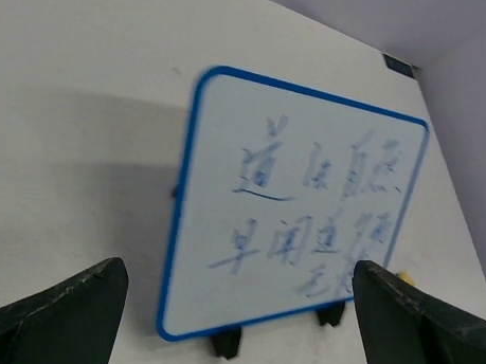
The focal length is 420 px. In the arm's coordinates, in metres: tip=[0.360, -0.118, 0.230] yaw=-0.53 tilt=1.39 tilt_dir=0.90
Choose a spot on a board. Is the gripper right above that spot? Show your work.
Board: pixel (299, 175)
Going straight down, the gripper lands at: (62, 347)
Gap right in the image ≈ 0.139 m
Gap up in the image ≈ 0.148 m
Image right, in the arm's axes = (cos(yaw), sin(yaw)) = (cos(-0.53), sin(-0.53)) = (0.863, -0.506)
Image up, in the arm's axes = (-sin(yaw), cos(yaw)) = (0.506, 0.863)
Move = gap right × image right + gap up × image up = 0.139 × (0.863, -0.506) + 0.148 × (0.506, 0.863) = (0.195, 0.057) m
Target = tip + move = (0.360, -0.118) + (0.195, 0.057) = (0.555, -0.061) m
Distance to move = √(0.195² + 0.057²) = 0.203 m
Lined up (within 0.02 m)? 0.203 ≥ 0.02, so no
